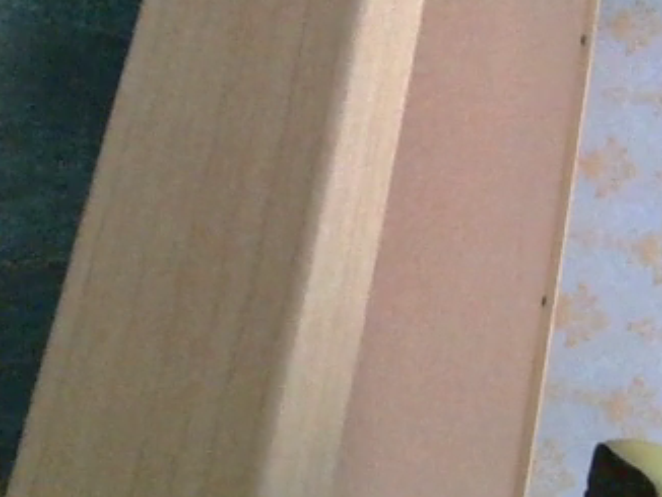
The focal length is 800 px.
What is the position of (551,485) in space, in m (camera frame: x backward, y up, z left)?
(-0.708, -0.202, -0.188)

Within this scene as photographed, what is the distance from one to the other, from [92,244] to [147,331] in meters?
0.010

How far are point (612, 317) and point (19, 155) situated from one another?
26.81 inches

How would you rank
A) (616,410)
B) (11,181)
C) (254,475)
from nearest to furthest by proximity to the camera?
(254,475), (11,181), (616,410)

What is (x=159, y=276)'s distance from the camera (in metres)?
0.072

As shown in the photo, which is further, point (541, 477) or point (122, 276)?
point (541, 477)

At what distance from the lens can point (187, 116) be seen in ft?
0.245

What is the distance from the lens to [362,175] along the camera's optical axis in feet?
0.252

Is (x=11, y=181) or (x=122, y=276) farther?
(x=11, y=181)

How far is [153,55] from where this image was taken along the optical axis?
77mm

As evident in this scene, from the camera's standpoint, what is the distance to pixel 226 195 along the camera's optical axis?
7.2 centimetres

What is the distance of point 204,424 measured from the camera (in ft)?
0.228

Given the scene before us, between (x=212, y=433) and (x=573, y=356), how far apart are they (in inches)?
27.19

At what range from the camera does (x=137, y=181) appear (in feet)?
0.244

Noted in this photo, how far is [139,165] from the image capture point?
0.075m

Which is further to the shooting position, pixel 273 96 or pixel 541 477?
pixel 541 477

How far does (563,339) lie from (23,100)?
67.7cm

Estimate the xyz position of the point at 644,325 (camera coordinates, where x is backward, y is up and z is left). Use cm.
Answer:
(-70.6, -6.5, -27.0)

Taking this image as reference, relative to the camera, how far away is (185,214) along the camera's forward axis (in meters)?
0.073

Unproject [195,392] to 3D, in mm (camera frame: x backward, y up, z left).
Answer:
(-70, -12, 12)

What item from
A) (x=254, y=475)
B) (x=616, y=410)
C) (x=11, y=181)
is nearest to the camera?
(x=254, y=475)
